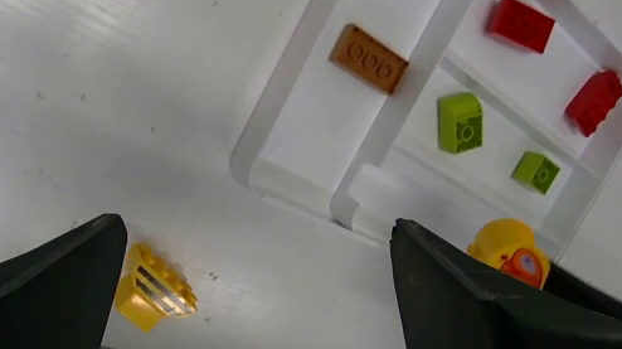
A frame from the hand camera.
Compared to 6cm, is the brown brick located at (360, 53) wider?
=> Nope.
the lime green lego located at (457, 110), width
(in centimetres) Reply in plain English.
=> The lime green lego located at (457, 110) has a width of 4.0cm.
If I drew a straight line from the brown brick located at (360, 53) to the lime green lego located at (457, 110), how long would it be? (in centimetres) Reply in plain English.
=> The vector from the brown brick located at (360, 53) to the lime green lego located at (457, 110) has a length of 10.5cm.
